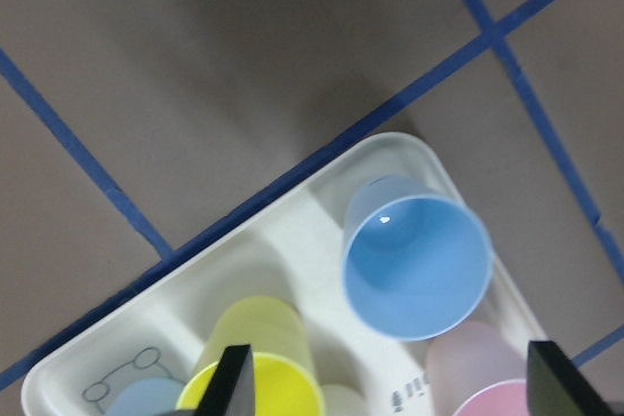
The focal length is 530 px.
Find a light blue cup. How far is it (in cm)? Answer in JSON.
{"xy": [418, 254], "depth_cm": 32.0}
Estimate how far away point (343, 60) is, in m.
0.32
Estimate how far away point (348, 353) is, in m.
0.36
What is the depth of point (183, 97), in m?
0.31
